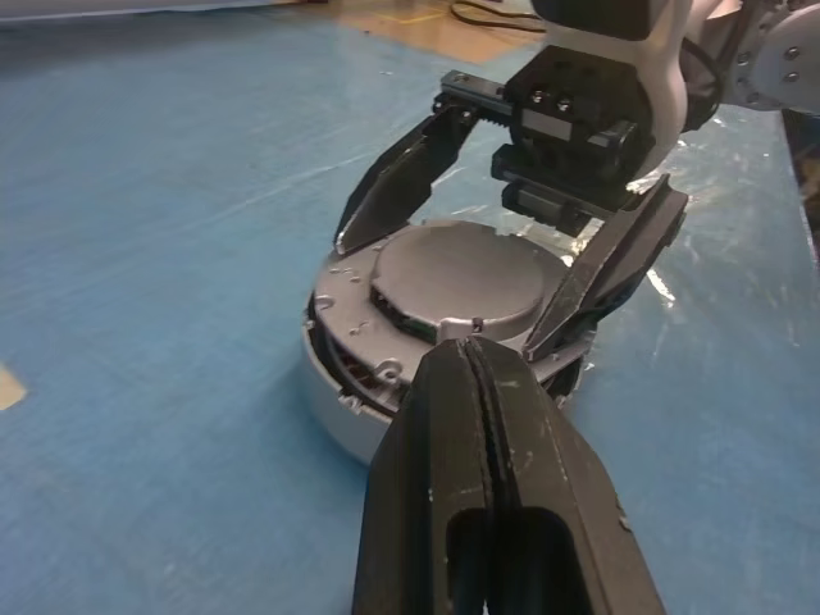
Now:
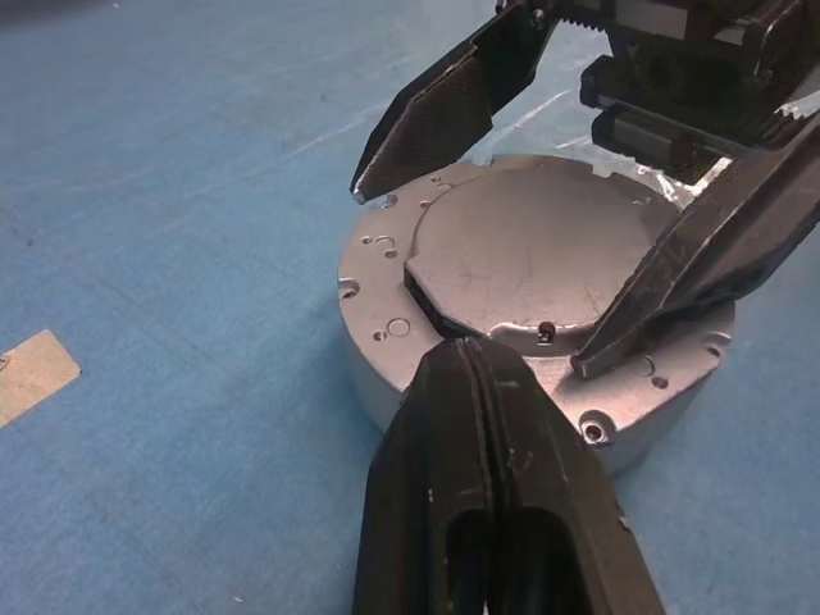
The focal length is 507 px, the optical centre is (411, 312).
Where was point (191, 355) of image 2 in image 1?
[132, 378]
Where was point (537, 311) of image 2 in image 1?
moved
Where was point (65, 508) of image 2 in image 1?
[14, 505]
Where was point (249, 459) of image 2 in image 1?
[184, 460]
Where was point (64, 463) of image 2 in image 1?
[13, 469]
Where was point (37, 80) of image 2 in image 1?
out of view
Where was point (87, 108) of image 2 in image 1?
[29, 166]
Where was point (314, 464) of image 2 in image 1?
[241, 462]
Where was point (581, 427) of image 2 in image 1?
hidden
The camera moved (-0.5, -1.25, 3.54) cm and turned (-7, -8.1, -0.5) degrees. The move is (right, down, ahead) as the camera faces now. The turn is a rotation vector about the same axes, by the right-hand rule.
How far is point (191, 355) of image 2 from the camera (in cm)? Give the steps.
Same point in image 1: (132, 378)
Lens distortion: small
With the camera's turn undone = (132, 378) rotated by (7, 8.1, 0.5) degrees = (221, 311)
Shift in y = 311 - 355 = -44 px
Pixels from centre = 311 - 312 = -1 px
Depth = (focal length * move down - pixels from centre * move ahead) / shift = (507 * (-1.25) - (-1) * 3.54) / (-44) = (-633.75 - (-3.54)) / (-44) = -630.21 / (-44) = 14.3 cm
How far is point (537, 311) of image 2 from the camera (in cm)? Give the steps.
Same point in image 1: it moved, so can't triangulate
Depth by eye: about 10.6 cm
